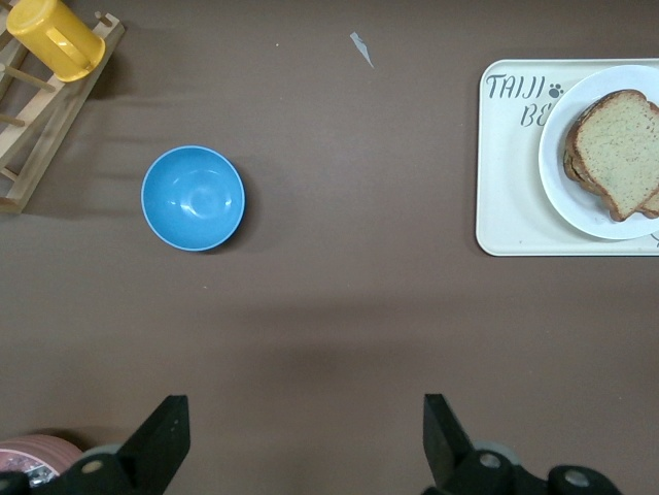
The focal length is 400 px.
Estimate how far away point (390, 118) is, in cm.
54.9
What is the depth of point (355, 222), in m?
0.56
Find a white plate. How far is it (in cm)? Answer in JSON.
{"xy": [580, 206], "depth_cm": 55.4}
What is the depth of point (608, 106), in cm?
48.1
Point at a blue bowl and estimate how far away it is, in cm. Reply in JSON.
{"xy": [193, 191], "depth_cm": 55.2}
